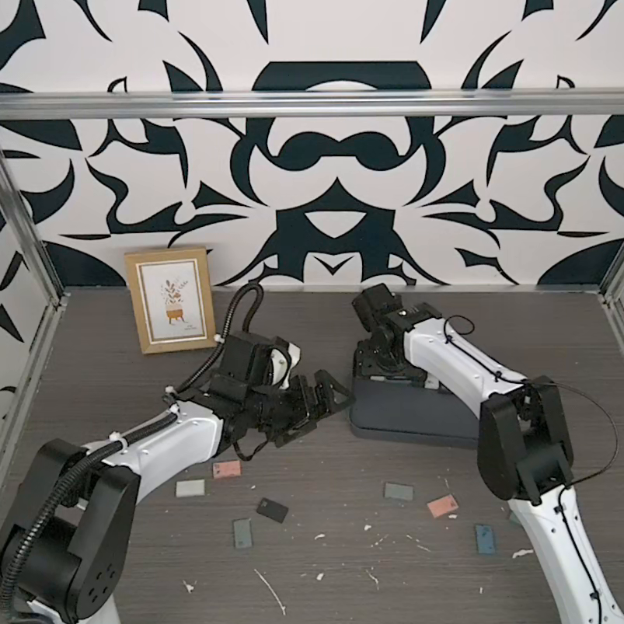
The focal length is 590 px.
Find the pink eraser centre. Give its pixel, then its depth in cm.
(437, 508), 92.7 cm
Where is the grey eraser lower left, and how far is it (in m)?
(242, 528), 0.901 m
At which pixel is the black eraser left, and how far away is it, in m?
(272, 510), 0.930 m
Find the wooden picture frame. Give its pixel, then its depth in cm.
(174, 301), 108.1 cm
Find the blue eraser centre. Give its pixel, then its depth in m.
(484, 533), 0.895 m
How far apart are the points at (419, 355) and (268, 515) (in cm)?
35.7
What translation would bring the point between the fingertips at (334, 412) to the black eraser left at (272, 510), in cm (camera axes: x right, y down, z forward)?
-9.7, 15.8, 3.3
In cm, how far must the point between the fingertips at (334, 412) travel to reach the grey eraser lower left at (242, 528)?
22.8
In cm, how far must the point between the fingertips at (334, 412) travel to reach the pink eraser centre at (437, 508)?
22.6
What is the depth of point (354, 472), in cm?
97.4
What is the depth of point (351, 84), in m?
0.937
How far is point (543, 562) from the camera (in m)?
0.696
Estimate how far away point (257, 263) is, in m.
1.215
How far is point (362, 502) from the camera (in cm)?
94.0
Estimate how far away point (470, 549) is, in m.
0.889
